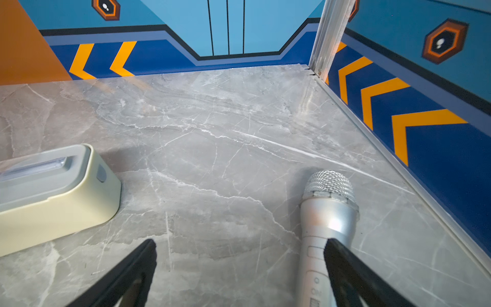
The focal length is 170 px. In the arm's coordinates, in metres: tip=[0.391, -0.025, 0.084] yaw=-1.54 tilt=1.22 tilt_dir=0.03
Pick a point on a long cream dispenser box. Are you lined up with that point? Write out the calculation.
Long cream dispenser box: at (60, 188)
Going straight down, the gripper lands at: (240, 276)
Offset right in the picture: about -0.142 m
Offset up in the picture: about 0.042 m
Picture right, in the arm's axes = (cos(yaw), sin(yaw)) = (cos(-1.54), sin(-1.54)) = (0.031, -1.000)
Picture up, in the arm's axes = (-sin(yaw), cos(yaw)) = (1.000, 0.031)
Move = offset right * picture right + offset up * picture up = -0.142 * (0.031, -1.000) + 0.042 * (1.000, 0.031) = (0.038, 0.143) m
New position = tip + move = (0.391, -0.025) + (0.038, 0.143) = (0.429, 0.118) m
Length of the move = sqrt(0.038^2 + 0.143^2) = 0.148 m
Lined up (within 0.02 m)? 0.148 >= 0.02, so no
